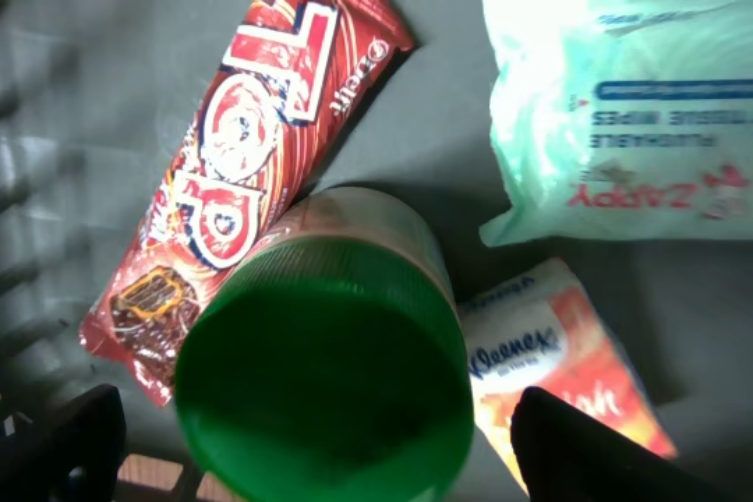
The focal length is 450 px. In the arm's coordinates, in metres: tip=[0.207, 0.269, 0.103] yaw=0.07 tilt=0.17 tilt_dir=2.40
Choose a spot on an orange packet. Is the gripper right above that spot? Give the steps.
Orange packet: at (538, 340)
Spot straight below the gripper: (310, 411)
Error right in the picture ≈ 0.066 m
Error up in the picture ≈ -0.011 m, after correcting for the viewing angle (in raw pixels, the point is above the landing spot)
Picture right, in the arm's axes = (cos(yaw), sin(yaw)) = (cos(0.07), sin(0.07)) = (0.998, 0.070)
Picture up, in the arm's axes = (-sin(yaw), cos(yaw)) = (-0.070, 0.998)
Move = error right · picture right + error up · picture up = 0.066 · (0.998, 0.070) + (-0.011) · (-0.070, 0.998) = (0.067, -0.006) m
Target = tip + move = (0.207, 0.269) + (0.067, -0.006) = (0.274, 0.263) m
Distance to move = √(0.067² + (-0.006)²) = 0.067 m
Lined up (within 0.02 m)? 0.067 ≥ 0.02, so no
